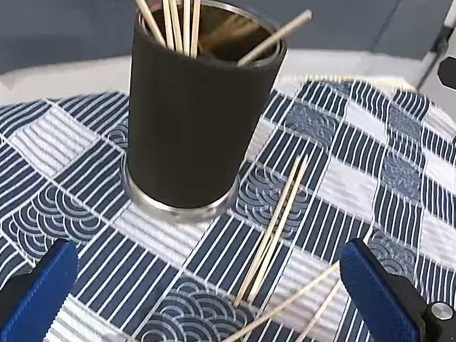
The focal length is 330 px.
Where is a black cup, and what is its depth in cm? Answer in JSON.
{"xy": [195, 113], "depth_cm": 20.7}
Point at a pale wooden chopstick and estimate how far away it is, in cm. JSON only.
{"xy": [259, 320], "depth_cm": 23.2}
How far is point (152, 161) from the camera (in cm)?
25.1
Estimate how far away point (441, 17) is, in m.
0.59
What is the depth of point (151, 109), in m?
0.21
